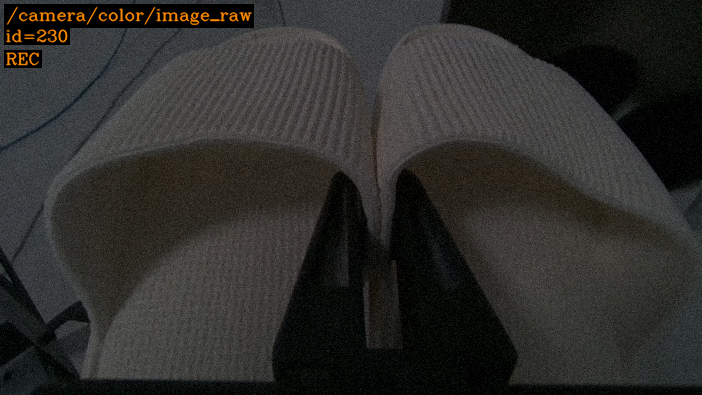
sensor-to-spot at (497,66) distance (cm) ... 17.2
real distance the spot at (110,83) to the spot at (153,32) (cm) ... 21.7
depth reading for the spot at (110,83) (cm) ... 109.9
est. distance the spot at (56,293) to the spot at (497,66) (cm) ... 105.0
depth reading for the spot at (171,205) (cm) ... 15.2
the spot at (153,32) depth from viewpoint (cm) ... 116.1
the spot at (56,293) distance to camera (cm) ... 84.3
